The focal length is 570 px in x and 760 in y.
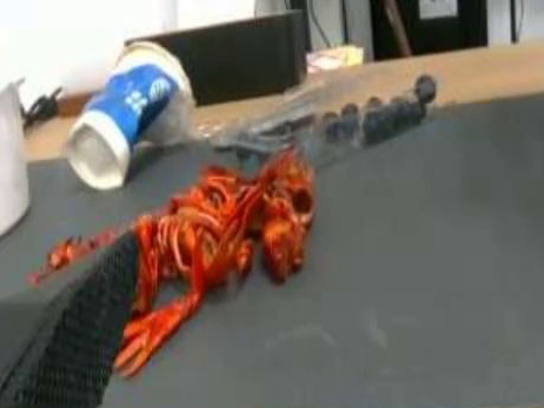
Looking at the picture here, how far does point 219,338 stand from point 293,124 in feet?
0.943

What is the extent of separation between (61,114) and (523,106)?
672mm

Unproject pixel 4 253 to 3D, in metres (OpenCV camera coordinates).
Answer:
(-0.209, 0.030, 0.467)

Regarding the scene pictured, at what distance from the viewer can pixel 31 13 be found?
2.983 ft

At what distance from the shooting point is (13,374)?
0.269ft

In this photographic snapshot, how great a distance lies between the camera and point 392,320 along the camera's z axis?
0.282 metres

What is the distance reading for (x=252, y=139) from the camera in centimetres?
54.5

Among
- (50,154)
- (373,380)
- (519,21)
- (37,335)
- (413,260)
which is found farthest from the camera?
(519,21)

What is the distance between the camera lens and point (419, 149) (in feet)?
1.578

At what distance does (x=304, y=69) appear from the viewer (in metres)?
0.803

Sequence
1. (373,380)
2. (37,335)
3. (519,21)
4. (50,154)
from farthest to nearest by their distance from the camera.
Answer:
(519,21)
(50,154)
(373,380)
(37,335)

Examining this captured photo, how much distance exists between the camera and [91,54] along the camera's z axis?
87.0 cm

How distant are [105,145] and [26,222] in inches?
3.29

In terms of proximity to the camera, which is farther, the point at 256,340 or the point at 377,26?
the point at 377,26

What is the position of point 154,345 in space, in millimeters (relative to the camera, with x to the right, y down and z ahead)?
(-60, 56, 304)

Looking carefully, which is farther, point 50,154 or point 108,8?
point 108,8

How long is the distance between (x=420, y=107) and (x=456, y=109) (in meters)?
0.043

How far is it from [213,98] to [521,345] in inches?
23.23

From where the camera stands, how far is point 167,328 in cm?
31.2

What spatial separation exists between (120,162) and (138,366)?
261mm

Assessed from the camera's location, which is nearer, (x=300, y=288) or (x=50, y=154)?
(x=300, y=288)

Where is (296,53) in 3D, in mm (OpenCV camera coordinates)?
(34, -148, 758)

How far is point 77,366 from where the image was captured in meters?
0.096
